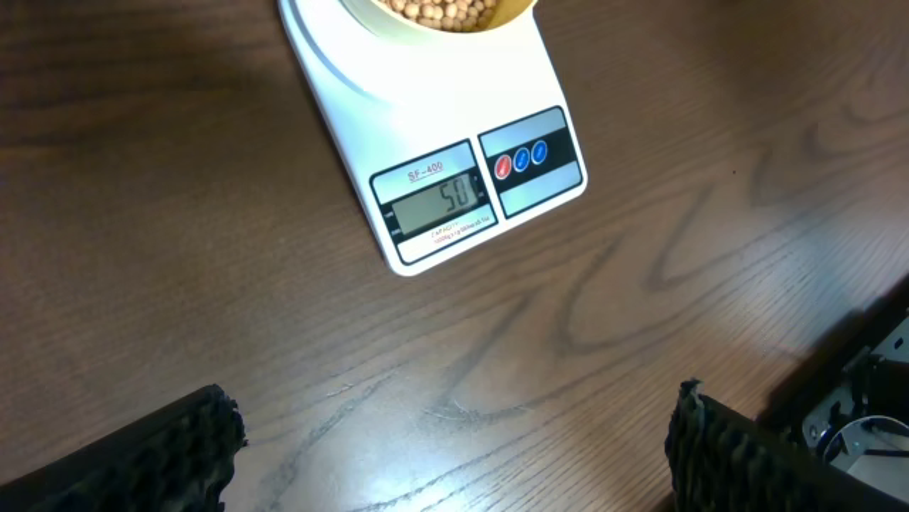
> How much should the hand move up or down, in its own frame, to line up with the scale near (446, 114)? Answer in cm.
2.8 cm up.
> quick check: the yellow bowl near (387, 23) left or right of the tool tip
Left.
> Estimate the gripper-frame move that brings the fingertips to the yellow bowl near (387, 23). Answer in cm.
3.3 cm left, 7.5 cm up, 16.4 cm forward.
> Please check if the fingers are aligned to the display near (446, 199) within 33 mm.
Yes.
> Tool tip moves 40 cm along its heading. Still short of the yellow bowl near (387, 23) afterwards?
No.
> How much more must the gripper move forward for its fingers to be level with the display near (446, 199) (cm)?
About 19.1 cm.
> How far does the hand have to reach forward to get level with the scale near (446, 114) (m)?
About 0.209 m.
